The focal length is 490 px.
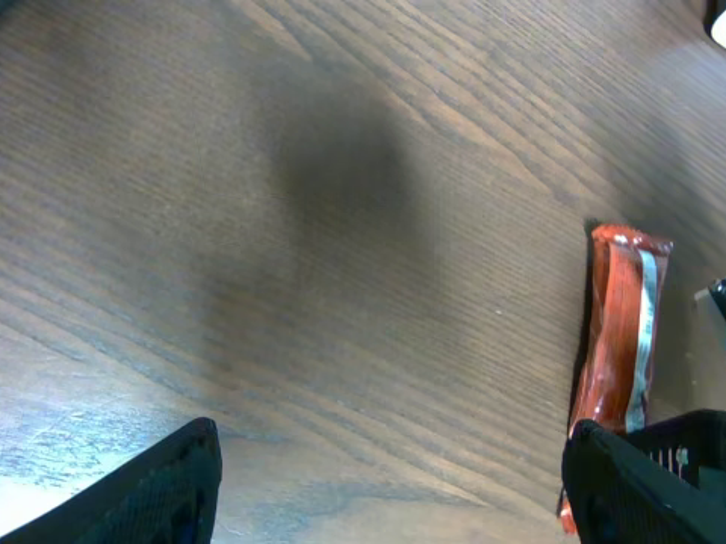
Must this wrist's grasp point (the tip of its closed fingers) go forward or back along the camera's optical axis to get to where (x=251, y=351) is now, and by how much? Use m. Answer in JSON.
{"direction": "forward", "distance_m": 0.133}

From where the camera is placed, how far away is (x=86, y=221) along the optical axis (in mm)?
218

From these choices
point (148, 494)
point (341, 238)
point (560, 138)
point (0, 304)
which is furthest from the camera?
point (560, 138)

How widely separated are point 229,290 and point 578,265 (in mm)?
203

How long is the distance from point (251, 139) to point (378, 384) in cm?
13.7

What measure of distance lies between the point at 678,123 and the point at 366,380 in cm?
29.9

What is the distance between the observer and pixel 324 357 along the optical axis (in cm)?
23.7

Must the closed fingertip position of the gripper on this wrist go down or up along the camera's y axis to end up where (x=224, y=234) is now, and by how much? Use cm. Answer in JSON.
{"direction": "up", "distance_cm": 5.1}

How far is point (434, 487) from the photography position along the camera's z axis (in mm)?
240

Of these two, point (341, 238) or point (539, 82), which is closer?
point (341, 238)

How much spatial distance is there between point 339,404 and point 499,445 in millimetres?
90

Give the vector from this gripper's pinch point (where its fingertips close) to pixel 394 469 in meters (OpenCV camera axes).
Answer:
(0.011, 0.062, 0.141)

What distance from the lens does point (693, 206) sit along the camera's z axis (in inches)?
13.11

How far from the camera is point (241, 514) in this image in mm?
214

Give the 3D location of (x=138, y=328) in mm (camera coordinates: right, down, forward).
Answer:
(-96, 24, 216)

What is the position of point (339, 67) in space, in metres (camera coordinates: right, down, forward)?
(-0.012, -0.112, 0.269)

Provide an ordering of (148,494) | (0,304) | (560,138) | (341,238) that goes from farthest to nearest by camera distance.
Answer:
1. (560,138)
2. (341,238)
3. (0,304)
4. (148,494)

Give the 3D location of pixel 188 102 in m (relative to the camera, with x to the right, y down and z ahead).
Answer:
(-0.084, -0.082, 0.241)

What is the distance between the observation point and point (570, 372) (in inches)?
10.89

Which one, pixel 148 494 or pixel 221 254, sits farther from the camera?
pixel 221 254

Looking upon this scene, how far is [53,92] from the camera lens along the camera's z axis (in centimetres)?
22.4

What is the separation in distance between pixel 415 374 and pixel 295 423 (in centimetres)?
6.4

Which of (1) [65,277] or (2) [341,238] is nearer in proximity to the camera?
(1) [65,277]

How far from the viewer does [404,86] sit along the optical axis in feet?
0.916

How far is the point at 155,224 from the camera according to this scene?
0.742 ft

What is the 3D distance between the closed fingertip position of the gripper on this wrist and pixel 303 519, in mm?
150

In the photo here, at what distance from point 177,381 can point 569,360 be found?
0.209 metres
